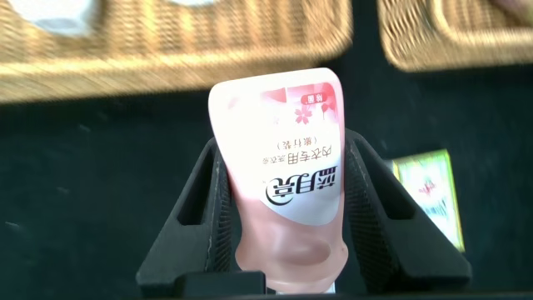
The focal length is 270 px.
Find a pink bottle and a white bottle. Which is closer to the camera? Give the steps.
Pink bottle: pixel (276, 112), depth ≈ 9.4 cm
White bottle: pixel (63, 17), depth ≈ 18.2 cm
Compare the depths: 9.4 < 18.2
Answer: pink bottle
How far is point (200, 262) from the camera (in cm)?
6.8
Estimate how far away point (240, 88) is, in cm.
9.3
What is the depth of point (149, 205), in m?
0.223
